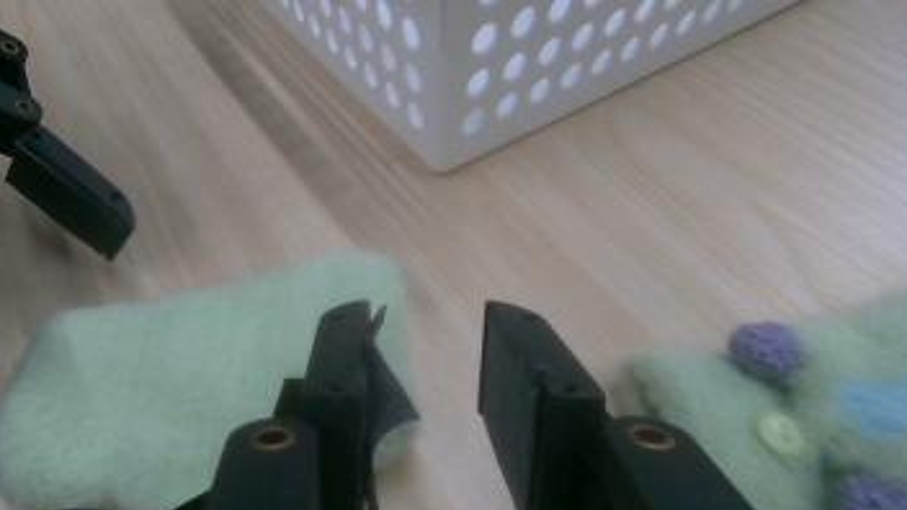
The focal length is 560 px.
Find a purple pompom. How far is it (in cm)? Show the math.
Location: (763, 343)
Endpoints: (765, 323), (765, 377)
Apparent span = 377 - 323 = 54 px
Actual span ≈ 1.4 cm
Distance = focal length * actual span / apparent span = 560 * 1.4 / 54 = 14.5 cm
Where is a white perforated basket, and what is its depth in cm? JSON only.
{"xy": [470, 70], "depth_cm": 17.5}
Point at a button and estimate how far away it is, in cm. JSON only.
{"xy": [779, 434], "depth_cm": 13.3}
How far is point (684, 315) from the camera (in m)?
0.174
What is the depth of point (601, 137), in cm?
21.9
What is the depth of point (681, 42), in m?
0.229
